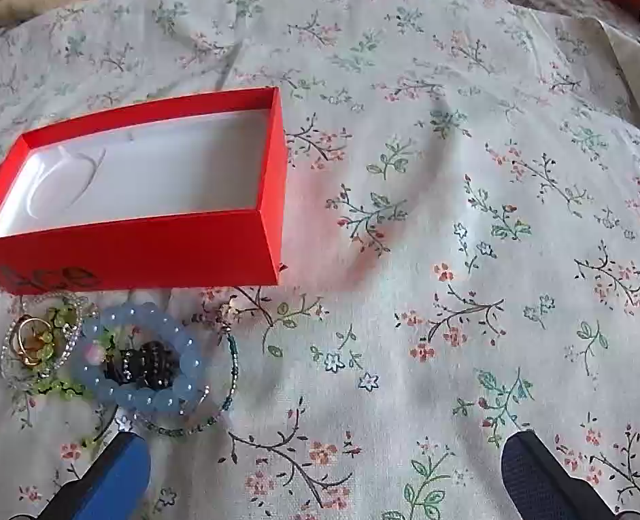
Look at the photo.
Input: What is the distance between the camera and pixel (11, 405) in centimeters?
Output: 17.4
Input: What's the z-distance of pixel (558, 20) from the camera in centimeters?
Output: 39.1
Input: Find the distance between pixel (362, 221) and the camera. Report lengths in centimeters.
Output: 23.7
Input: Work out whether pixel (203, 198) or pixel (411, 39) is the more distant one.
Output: pixel (411, 39)
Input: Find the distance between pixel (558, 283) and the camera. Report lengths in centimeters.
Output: 21.4
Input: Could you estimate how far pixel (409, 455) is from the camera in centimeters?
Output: 16.1
